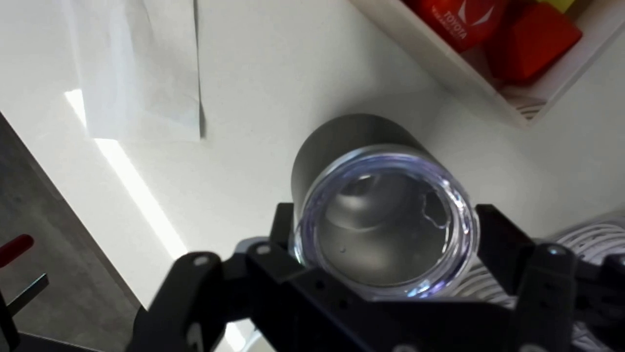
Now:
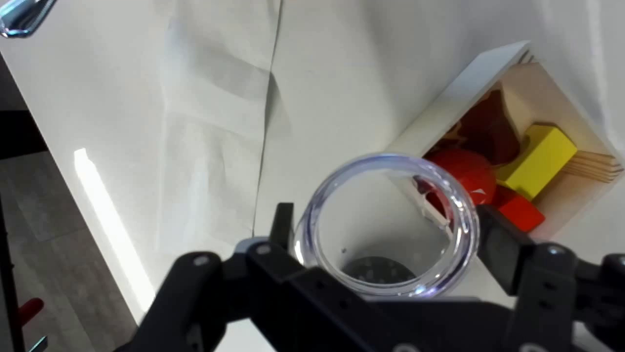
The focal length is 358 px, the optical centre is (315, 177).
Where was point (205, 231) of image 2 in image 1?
[139, 105]
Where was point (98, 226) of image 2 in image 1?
[13, 110]
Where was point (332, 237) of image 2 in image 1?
[301, 104]
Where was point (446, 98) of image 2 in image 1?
out of view
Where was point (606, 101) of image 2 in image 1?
out of view
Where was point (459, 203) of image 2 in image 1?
moved
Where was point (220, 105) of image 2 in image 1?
out of view
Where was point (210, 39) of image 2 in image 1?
out of view
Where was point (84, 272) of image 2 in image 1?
hidden
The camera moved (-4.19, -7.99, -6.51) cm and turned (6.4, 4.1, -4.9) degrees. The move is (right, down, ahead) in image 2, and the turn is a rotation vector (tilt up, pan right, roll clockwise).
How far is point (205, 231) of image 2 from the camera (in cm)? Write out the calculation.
Same point in image 1: (139, 105)
Lens distortion: small
Corrected for the turn = (139, 105) rotated by (-6.4, -4.1, 4.9) degrees = (115, 128)
Disparity in y = 128 - 231 = -103 px
Pixels from centre = 128 - 177 = -49 px
Depth = (focal length * move down - pixels from centre * move ahead) / disparity = (358 * (-7.99) - (-49) * (-6.51)) / (-103) = (-2860.42 - 318.99) / (-103) = -3179.41 / (-103) = 30.9 cm
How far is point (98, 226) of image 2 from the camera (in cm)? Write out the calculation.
Same point in image 1: (13, 110)
Lens distortion: small
Corrected for the turn = (13, 110) rotated by (-6.4, -4.1, 4.9) degrees = (-22, 120)
Disparity in x = -22 - 98 = -120 px
Pixels from centre = -22 - 315 = -337 px
Depth = (focal length * move right - pixels from centre * move ahead) / disparity = (358 * (-4.19) - (-337) * (-6.51)) / (-120) = (-1500.02 - 2193.87) / (-120) = -3693.89 / (-120) = 30.8 cm
